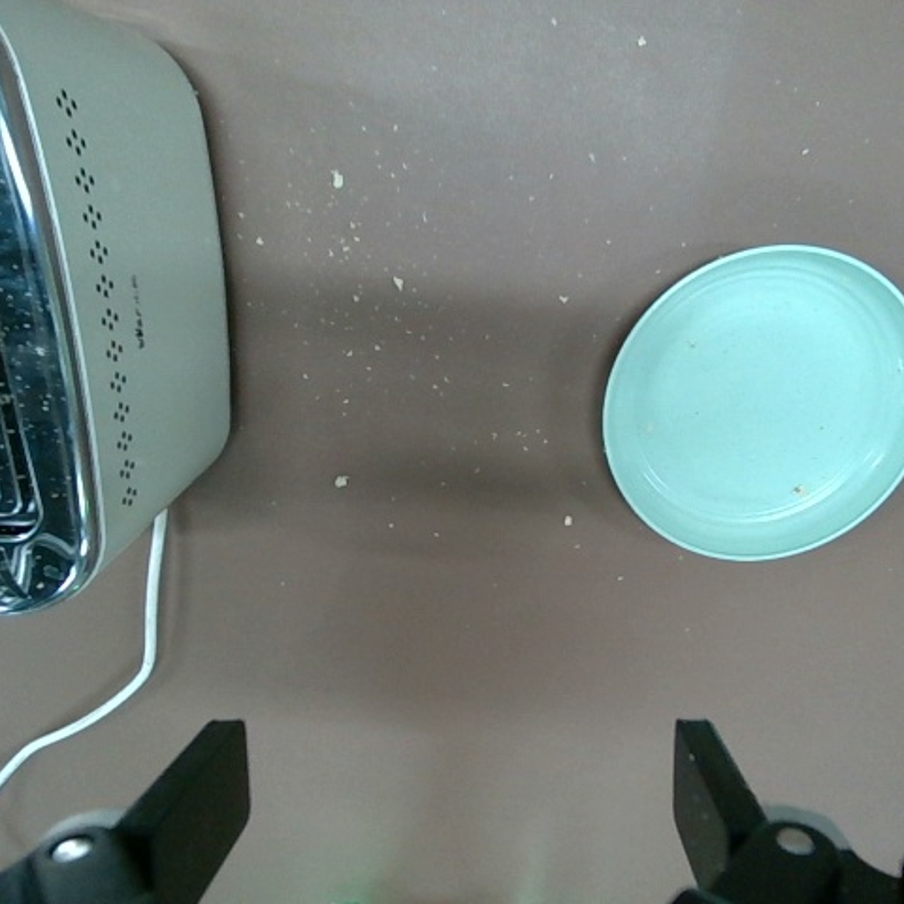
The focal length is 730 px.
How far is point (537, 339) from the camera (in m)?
0.447
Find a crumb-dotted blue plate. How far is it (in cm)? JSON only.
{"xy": [769, 403], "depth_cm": 45.9}
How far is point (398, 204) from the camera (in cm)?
41.7
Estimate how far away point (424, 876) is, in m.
0.616
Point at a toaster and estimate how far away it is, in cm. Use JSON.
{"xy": [64, 368], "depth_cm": 26.9}
